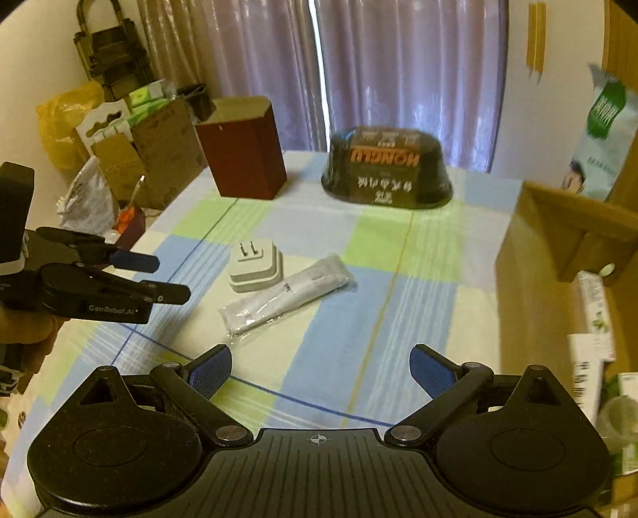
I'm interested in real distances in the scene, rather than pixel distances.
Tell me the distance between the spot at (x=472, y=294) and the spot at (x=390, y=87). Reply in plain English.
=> Just about 46.6 inches.
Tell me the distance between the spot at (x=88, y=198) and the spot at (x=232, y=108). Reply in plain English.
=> Just about 33.2 inches.
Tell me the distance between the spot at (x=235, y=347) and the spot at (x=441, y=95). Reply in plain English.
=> Just about 50.4 inches.
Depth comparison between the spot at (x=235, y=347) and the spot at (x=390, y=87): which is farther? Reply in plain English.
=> It would be the spot at (x=390, y=87).
